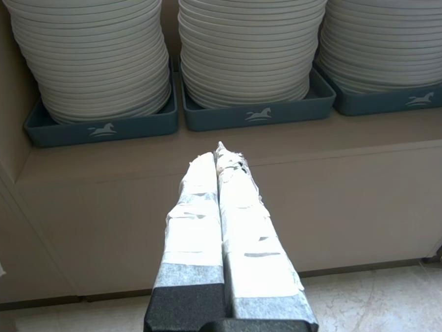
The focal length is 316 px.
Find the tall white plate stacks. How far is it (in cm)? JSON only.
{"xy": [252, 44], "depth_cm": 45.0}
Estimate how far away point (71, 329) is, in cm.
70.2
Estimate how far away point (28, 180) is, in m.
0.48
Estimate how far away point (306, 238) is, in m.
0.61
